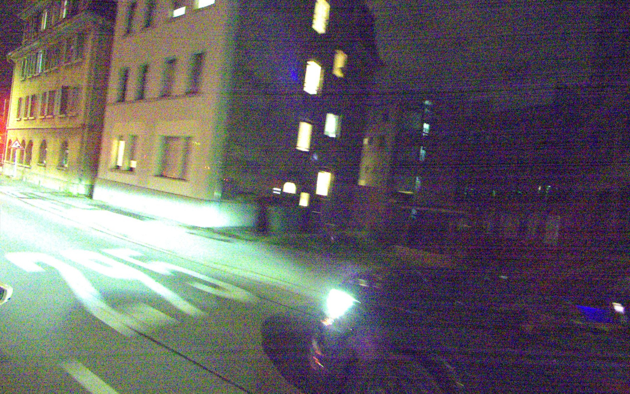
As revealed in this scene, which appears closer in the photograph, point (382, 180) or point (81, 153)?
point (81, 153)

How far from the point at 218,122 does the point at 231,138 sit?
0.77 meters

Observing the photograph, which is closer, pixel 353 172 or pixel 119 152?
pixel 119 152

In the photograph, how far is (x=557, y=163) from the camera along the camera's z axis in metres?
49.7

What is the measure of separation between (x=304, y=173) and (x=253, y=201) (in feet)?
11.3

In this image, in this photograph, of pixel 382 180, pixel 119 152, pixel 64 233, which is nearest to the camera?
pixel 64 233

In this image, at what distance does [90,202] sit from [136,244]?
32.9 feet

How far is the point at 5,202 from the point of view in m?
12.5

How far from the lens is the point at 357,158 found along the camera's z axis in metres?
19.7

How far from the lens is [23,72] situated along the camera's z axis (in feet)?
84.6

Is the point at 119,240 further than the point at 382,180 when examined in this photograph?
No

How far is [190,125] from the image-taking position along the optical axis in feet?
39.9

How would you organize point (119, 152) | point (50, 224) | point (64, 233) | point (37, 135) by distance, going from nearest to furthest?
point (64, 233) < point (50, 224) < point (119, 152) < point (37, 135)

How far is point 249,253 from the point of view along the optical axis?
7927mm

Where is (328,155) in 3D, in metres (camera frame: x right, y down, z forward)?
(0.67, -2.57, 17.14)

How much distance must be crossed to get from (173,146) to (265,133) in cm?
376

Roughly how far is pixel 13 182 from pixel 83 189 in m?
7.74

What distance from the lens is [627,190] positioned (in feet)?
45.8

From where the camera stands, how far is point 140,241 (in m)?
8.32

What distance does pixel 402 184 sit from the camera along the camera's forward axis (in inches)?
1453

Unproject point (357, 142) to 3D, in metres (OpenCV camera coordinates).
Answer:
(2.44, -3.64, 19.40)

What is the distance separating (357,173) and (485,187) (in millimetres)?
40648

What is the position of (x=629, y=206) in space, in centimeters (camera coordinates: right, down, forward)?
(1314, 1, 1359)
